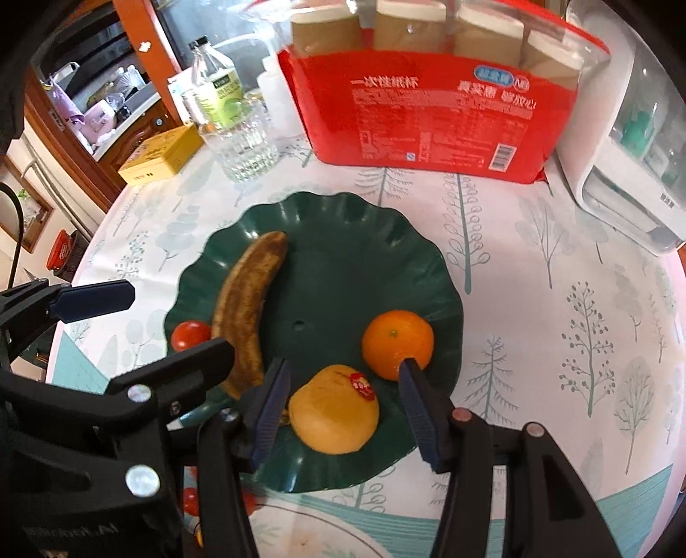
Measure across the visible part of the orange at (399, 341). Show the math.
Physical size ≈ 4.8 cm
Opposite edges: (362, 358), (432, 328)
Apparent size = √((432 − 362)² + (358 − 328)²) = 76 px
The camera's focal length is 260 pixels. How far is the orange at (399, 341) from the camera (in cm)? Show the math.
Distance = focal length × physical size ÷ apparent size = 260 × 4.8 ÷ 76 = 16.4 cm
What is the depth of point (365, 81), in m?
0.162
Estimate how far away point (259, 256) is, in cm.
19.7
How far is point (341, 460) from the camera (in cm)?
14.7
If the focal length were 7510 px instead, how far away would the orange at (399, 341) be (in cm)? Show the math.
Distance = focal length × physical size ÷ apparent size = 7510 × 4.8 ÷ 76 = 474.3 cm
